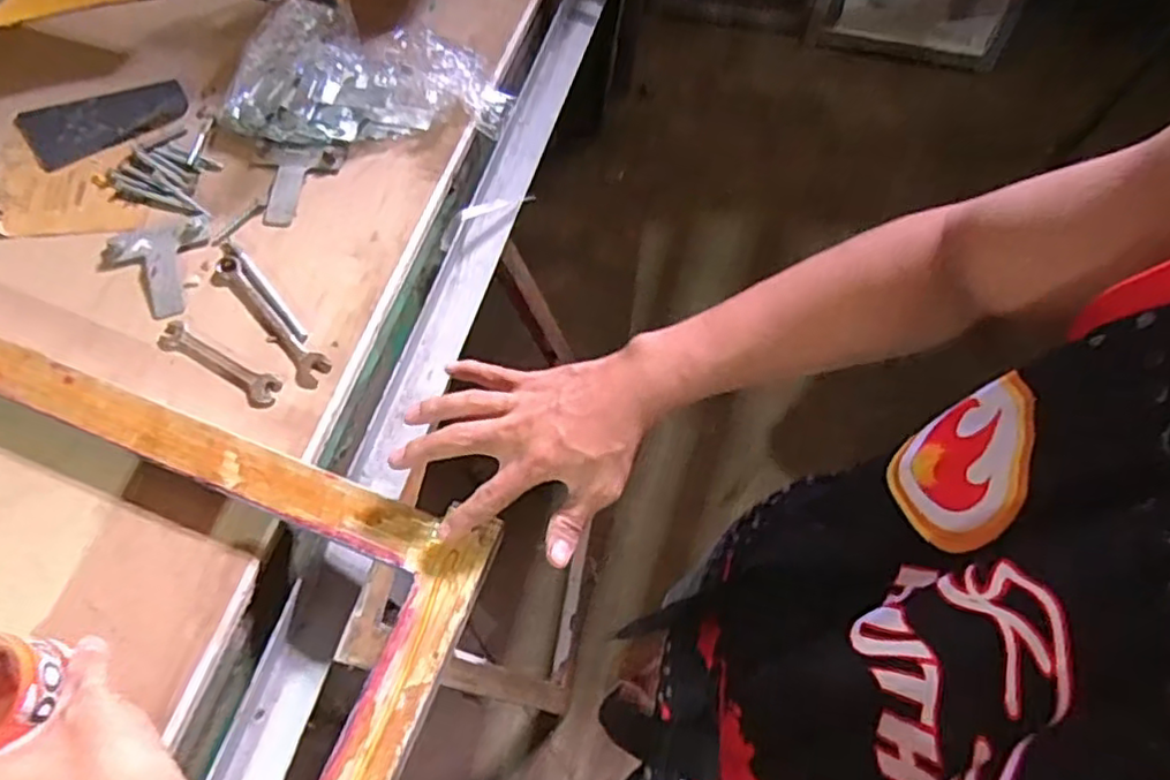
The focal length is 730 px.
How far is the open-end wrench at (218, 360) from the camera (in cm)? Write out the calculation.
Edges: (161, 331), (276, 399)
Physical span across the line of sight ≈ 10.4 cm
Span in pixels = sqrt((276 - 161)^2 + (399 - 331)^2) = 134 px
Distance = focal length * physical span / span in pixels = 730 * 10.4 / 134 = 56.7 cm
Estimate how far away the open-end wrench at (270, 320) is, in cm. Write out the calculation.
Edges: (219, 253), (320, 377)
Physical span across the line of sight ≈ 13.0 cm
Span in pixels = sqrt((320 - 219)^2 + (377 - 253)^2) = 160 px
Distance = focal length * physical span / span in pixels = 730 * 13.0 / 160 = 59.3 cm
